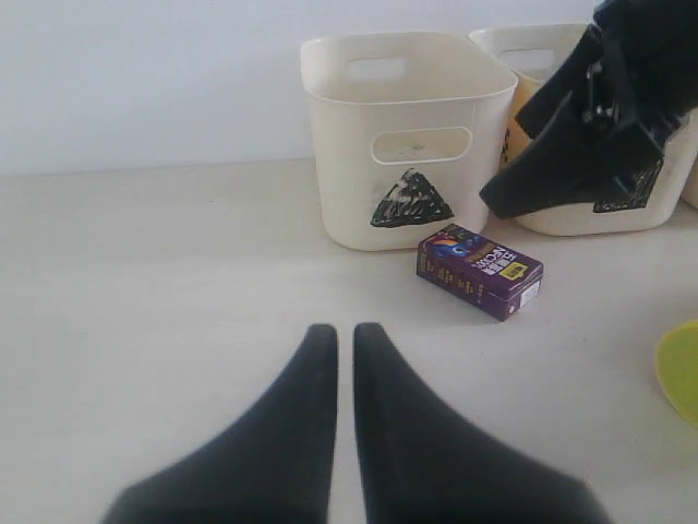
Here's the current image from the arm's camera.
[request] Is the purple carton near (485, 273) less than 400 millimetres from the gripper's fingertips?
A. Yes
B. No
[reply] A
